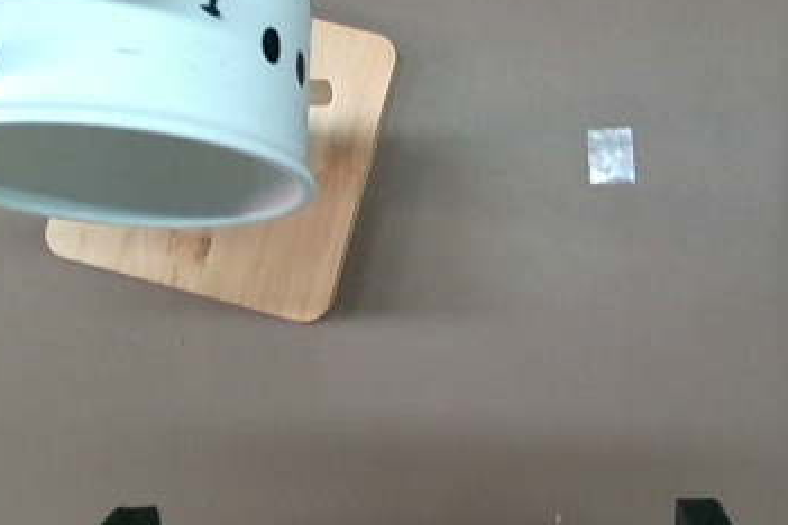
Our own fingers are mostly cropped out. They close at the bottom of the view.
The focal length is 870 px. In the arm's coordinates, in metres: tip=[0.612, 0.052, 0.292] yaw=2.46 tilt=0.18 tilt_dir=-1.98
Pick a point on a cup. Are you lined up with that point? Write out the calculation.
Cup: pixel (115, 59)
Going straight down, the gripper lands at: (488, 356)
Offset right in the image: about -0.064 m
Offset up in the image: about 0.093 m
Image right, in the arm's axes = (cos(yaw), sin(yaw)) = (cos(2.46), sin(2.46)) = (-0.777, 0.630)
Image up, in the arm's axes = (-sin(yaw), cos(yaw)) = (-0.630, -0.777)
Move = offset right * image right + offset up * image up = -0.064 * (-0.777, 0.630) + 0.093 * (-0.630, -0.777) = (-0.009, -0.113) m
Target = tip + move = (0.612, 0.052) + (-0.009, -0.113) = (0.603, -0.061) m
Length of the move = sqrt((-0.009)^2 + (-0.113)^2) = 0.113 m
Lined up (within 0.02 m)? 0.113 >= 0.02, so no
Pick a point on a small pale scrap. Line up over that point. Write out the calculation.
Small pale scrap: pixel (609, 144)
Going straight down, the gripper lands at: (488, 356)
Offset right in the image: about 0.068 m
Offset up in the image: about 0.112 m
Image right, in the arm's axes = (cos(yaw), sin(yaw)) = (cos(2.46), sin(2.46)) = (-0.777, 0.630)
Image up, in the arm's axes = (-sin(yaw), cos(yaw)) = (-0.630, -0.777)
Move = offset right * image right + offset up * image up = 0.068 * (-0.777, 0.630) + 0.112 * (-0.630, -0.777) = (-0.123, -0.044) m
Target = tip + move = (0.612, 0.052) + (-0.123, -0.044) = (0.489, 0.008) m
Length of the move = sqrt((-0.123)^2 + (-0.044)^2) = 0.131 m
Lined up before moving (within 0.02 m)? 0.131 >= 0.02, so no
